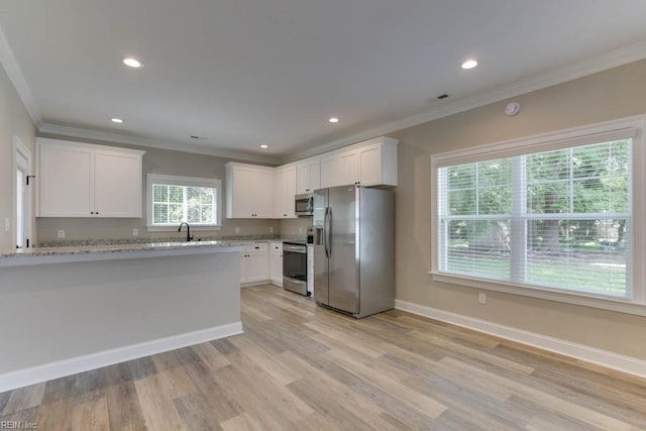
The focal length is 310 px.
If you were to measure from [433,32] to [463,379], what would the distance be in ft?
9.05

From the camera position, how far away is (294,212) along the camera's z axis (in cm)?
598

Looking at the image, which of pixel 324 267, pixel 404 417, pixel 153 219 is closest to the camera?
pixel 404 417

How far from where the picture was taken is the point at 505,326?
11.0 ft

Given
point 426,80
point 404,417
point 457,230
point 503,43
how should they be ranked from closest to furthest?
1. point 404,417
2. point 503,43
3. point 426,80
4. point 457,230

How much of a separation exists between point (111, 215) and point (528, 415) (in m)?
5.53

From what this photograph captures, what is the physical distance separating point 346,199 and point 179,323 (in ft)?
8.11

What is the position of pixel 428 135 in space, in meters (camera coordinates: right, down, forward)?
(1.40, -1.06, 4.09)

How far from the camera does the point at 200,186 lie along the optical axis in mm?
5926

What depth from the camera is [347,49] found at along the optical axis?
2.60 m

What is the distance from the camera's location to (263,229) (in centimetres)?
681

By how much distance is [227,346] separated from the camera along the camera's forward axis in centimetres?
318

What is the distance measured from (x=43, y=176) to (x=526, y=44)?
19.1 feet

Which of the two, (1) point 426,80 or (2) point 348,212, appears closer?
(1) point 426,80

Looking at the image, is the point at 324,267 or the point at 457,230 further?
the point at 324,267

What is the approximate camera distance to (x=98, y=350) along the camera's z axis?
2.75 m

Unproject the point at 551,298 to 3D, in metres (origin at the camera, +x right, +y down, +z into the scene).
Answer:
(2.26, 0.82, 3.04)

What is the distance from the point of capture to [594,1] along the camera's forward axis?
6.66 ft

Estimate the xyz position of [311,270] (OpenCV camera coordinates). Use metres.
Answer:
(-0.20, 0.92, 5.21)

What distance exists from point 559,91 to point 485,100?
687 mm

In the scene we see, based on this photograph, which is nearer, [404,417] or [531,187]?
[404,417]

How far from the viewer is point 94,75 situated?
300 cm

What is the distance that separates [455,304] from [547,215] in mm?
1442
